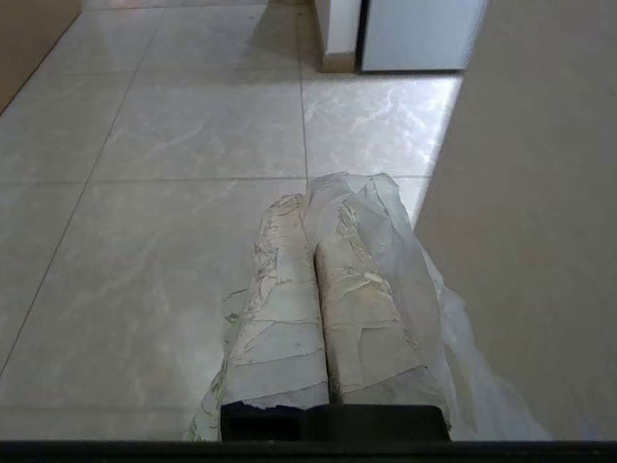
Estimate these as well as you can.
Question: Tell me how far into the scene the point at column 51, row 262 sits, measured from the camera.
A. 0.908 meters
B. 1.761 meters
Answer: A

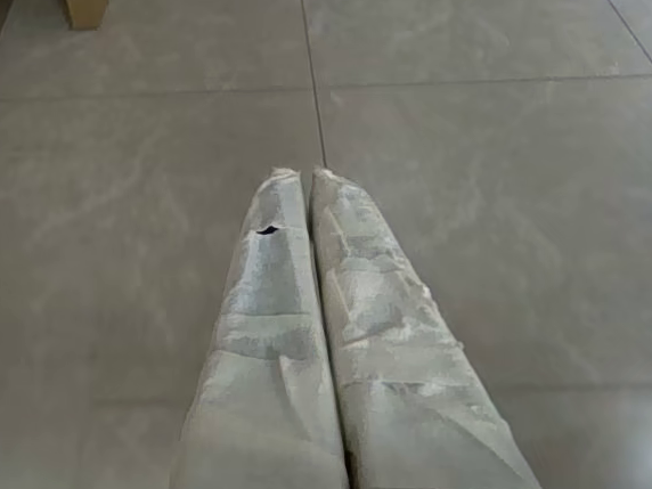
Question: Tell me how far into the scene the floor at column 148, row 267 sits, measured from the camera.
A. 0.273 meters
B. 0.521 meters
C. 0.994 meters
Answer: C

